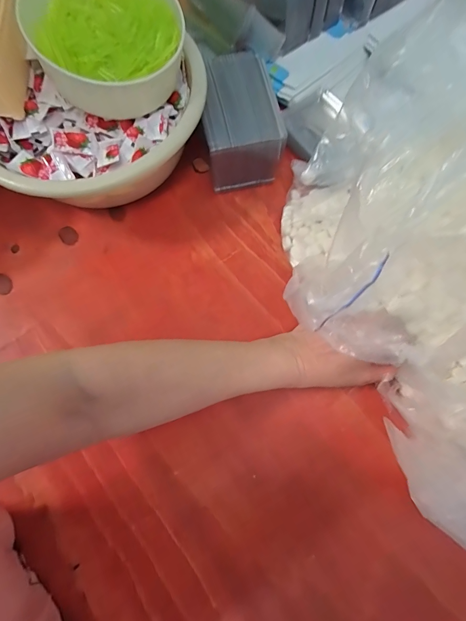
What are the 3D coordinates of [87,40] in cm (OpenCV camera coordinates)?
(-15.9, -29.5, 34.9)

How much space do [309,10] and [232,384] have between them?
0.52 meters

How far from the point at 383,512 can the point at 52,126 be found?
569 mm

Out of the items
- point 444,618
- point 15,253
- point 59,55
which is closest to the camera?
point 444,618

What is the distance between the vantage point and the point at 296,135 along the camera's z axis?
437 millimetres

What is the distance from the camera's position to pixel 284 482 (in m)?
0.34

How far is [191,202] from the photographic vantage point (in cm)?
43.8

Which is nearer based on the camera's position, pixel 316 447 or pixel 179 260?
pixel 316 447

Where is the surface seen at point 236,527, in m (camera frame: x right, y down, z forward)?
(0.004, 0.224, 0.331)

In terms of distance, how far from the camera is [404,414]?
307 mm

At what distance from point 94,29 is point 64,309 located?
314 mm

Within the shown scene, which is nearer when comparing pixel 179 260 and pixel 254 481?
pixel 254 481

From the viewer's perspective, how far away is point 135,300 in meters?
0.40

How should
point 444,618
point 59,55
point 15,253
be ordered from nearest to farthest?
1. point 444,618
2. point 59,55
3. point 15,253

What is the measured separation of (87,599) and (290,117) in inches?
23.55

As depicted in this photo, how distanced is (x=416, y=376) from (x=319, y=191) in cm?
23.0

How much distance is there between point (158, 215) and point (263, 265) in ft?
0.52

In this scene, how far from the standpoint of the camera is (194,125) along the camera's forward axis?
0.36 m

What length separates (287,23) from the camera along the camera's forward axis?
450mm

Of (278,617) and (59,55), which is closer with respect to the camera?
(278,617)

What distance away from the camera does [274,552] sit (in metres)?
0.32

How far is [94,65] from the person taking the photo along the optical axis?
0.35 m

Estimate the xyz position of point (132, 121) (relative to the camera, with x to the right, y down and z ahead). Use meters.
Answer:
(-0.120, -0.226, 0.383)
